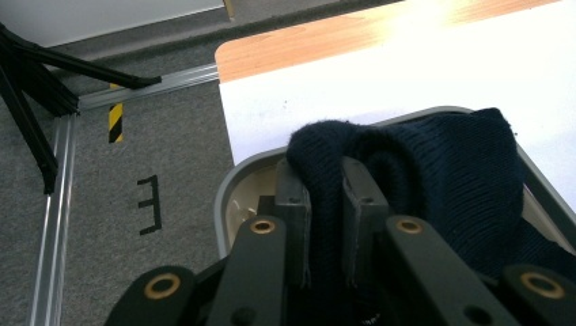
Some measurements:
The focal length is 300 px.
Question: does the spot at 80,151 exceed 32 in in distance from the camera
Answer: Yep.

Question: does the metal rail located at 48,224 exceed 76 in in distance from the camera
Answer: Nope.

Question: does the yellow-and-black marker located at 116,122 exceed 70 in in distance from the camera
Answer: Nope.

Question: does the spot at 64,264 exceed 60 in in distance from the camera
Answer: Nope.

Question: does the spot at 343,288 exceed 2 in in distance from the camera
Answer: Yep.

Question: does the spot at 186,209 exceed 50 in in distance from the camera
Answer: Nope.

